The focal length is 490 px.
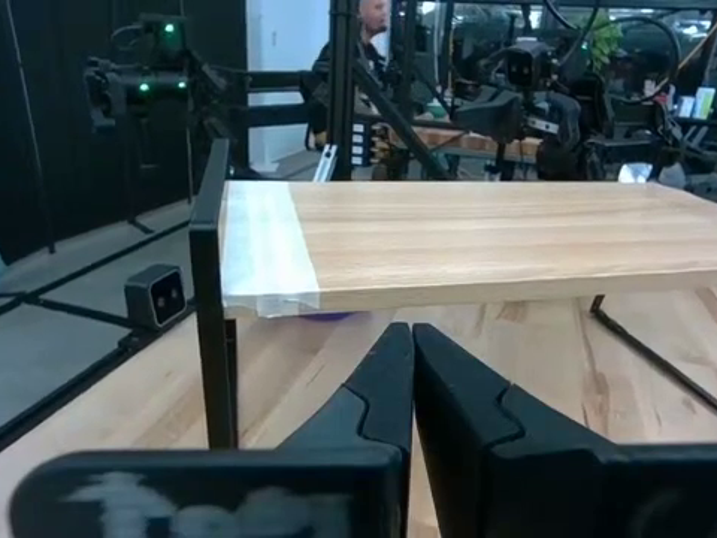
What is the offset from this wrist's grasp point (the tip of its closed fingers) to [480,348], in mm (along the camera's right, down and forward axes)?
(97, 54, 330)

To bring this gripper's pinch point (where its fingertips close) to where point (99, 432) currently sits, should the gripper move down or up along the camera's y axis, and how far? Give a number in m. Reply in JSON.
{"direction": "down", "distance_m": 0.090}

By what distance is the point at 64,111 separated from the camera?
2690mm

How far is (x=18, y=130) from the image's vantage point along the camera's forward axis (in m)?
2.475

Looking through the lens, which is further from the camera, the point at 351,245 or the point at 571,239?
the point at 571,239

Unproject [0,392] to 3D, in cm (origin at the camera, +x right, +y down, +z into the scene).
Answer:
(-122.9, 42.4, 169.7)

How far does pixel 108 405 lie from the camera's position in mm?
352

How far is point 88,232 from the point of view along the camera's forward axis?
9.879 ft

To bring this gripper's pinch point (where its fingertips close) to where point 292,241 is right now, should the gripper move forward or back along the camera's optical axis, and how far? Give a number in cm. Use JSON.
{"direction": "forward", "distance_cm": 15.5}

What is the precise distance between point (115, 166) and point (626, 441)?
3.304 m

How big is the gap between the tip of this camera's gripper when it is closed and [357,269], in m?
0.128

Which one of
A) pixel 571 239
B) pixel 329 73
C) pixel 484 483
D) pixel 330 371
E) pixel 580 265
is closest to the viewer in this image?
pixel 484 483

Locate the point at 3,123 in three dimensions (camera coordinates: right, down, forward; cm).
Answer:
(-171.0, -70.3, 238.5)

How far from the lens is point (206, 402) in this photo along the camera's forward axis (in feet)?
0.717

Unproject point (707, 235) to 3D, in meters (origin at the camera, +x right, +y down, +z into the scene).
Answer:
(0.231, -0.022, 0.310)

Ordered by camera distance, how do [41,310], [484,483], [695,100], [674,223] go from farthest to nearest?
[695,100] > [41,310] > [674,223] > [484,483]

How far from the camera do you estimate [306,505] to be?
0.035 metres

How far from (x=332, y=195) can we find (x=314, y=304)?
0.519ft

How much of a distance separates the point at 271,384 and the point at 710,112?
4068mm

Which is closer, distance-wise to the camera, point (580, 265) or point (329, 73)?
point (580, 265)

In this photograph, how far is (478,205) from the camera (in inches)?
13.76

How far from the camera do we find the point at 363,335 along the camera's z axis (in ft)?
1.488

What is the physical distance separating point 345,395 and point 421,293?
15.3 centimetres

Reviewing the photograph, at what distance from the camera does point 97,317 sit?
219.5 cm

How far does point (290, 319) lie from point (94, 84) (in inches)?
20.98

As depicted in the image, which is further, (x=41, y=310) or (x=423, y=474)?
(x=41, y=310)

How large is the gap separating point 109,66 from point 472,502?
2.820 ft
